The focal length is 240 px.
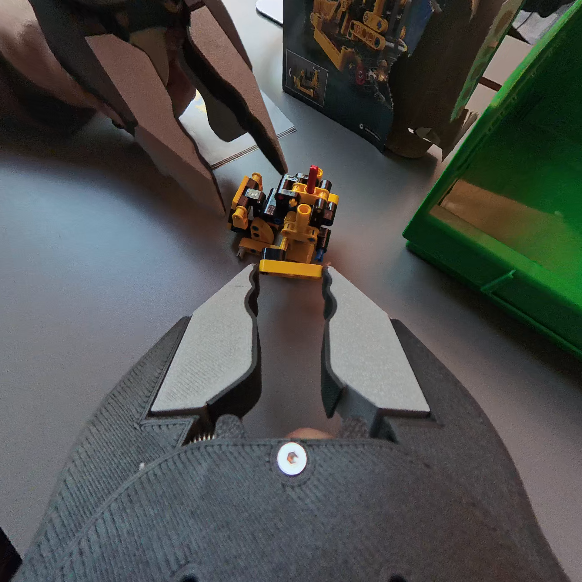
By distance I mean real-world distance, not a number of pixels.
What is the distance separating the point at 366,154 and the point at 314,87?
8.9cm

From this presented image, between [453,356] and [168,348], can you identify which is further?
[453,356]

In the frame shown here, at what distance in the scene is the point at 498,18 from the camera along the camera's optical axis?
5.66 inches

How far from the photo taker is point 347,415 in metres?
0.071

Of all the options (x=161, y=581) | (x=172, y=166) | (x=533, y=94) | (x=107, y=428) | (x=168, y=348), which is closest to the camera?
(x=161, y=581)

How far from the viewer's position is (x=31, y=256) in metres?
0.173

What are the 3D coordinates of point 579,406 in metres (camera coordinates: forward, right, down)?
(0.160, 0.189, 0.076)

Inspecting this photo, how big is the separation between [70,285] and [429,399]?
21.7 centimetres

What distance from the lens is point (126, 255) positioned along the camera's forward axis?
7.08 inches

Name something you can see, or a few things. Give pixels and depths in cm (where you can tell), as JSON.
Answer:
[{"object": "torn brown bag", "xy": [441, 79], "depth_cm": 19.5}, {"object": "instruction booklet", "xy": [241, 141]}, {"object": "lego box", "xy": [339, 62], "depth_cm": 21.9}]

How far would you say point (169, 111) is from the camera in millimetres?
138

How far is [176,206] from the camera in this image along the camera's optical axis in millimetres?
202

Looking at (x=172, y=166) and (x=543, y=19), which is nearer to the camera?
(x=172, y=166)

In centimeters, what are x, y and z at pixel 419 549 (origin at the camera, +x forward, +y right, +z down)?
(3.9, 2.1, 4.1)

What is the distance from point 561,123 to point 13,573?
62.0 cm

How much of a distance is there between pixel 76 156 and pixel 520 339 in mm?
389

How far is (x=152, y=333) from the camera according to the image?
0.159 metres

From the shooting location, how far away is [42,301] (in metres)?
0.161
